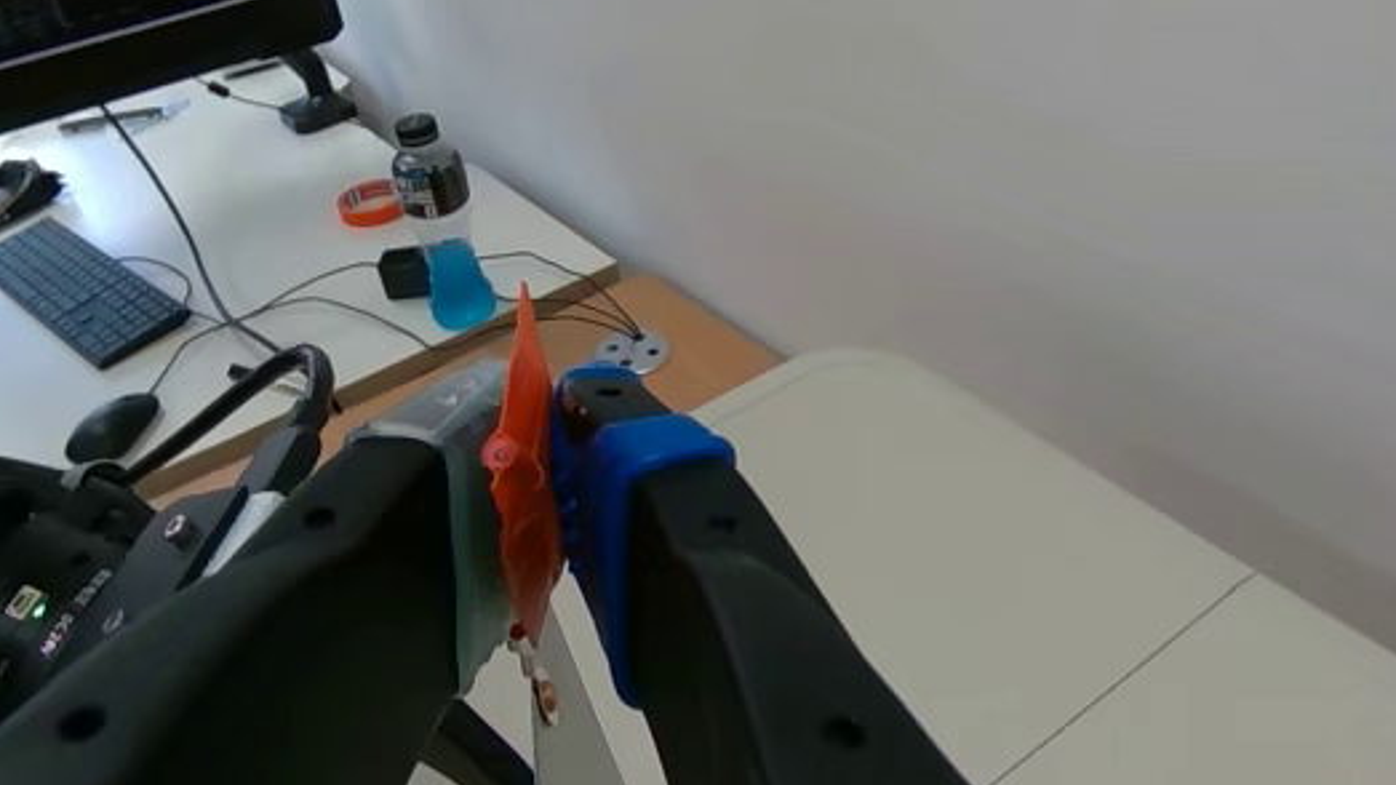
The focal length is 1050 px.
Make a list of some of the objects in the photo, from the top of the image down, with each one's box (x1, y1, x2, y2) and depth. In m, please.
clear plastic bottle: [392, 112, 496, 331], 0.998 m
black power adapter: [379, 246, 430, 302], 1.132 m
black computer mouse: [67, 392, 160, 465], 0.994 m

